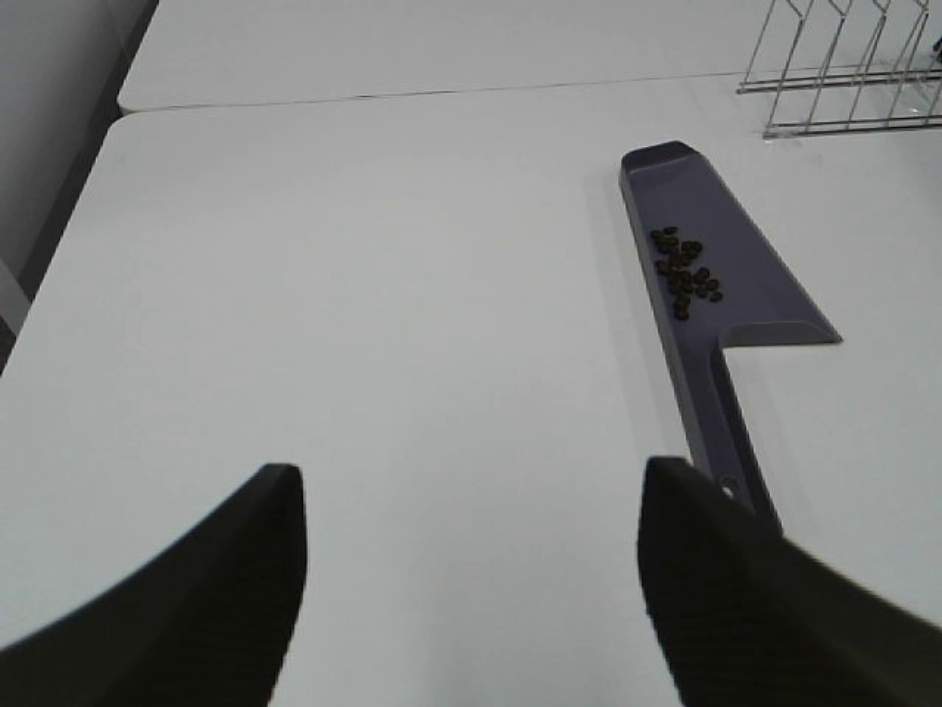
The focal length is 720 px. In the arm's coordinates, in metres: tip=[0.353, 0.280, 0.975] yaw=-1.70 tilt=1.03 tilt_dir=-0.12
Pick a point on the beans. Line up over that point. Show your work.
Beans: at (685, 270)
Spot straight below the gripper: below the picture
Offset right in the picture: about 0.134 m
Offset up in the picture: about 0.246 m
Picture right, in the arm's axes = (cos(yaw), sin(yaw)) = (cos(-1.70), sin(-1.70)) = (-0.129, -0.992)
Picture up, in the arm's axes = (-sin(yaw), cos(yaw)) = (0.992, -0.129)
Move = offset right * picture right + offset up * picture up = 0.134 * (-0.129, -0.992) + 0.246 * (0.992, -0.129) = (0.227, -0.165) m
New position = tip + move = (0.353, 0.280) + (0.227, -0.165) = (0.580, 0.115) m
Length of the move = sqrt(0.227^2 + (-0.165)^2) = 0.281 m
Already lined up (within 0.02 m)? 0.281 >= 0.02, so no
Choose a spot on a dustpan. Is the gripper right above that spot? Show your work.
Dustpan: at (735, 279)
Spot straight below the gripper: below the picture
Offset right in the picture: about 0.162 m
Offset up in the picture: about 0.240 m
Picture right, in the arm's axes = (cos(yaw), sin(yaw)) = (cos(-1.70), sin(-1.70)) = (-0.129, -0.992)
Picture up, in the arm's axes = (-sin(yaw), cos(yaw)) = (0.992, -0.129)
Move = offset right * picture right + offset up * picture up = 0.162 * (-0.129, -0.992) + 0.240 * (0.992, -0.129) = (0.217, -0.192) m
New position = tip + move = (0.353, 0.280) + (0.217, -0.192) = (0.570, 0.088) m
Length of the move = sqrt(0.217^2 + (-0.192)^2) = 0.290 m
Lined up (within 0.02 m)? 0.290 >= 0.02, so no
